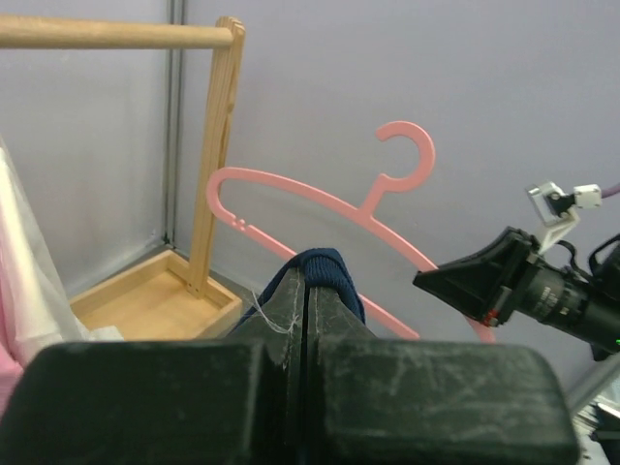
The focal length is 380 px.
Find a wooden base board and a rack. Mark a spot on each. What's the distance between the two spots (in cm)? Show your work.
Wooden base board: at (145, 300), depth ≈ 82.6 cm
Rack: at (167, 297), depth ≈ 84.8 cm
Gap across the image ≈ 3.9 cm
Depth gap = 84.8 − 82.6 = 2.2 cm
Straight-line distance = √(gap across the image² + depth gap²) = √(3.9² + 2.2²) = 4.5 cm
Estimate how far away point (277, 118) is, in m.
0.784
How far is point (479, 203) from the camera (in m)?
0.690
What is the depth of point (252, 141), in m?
0.833
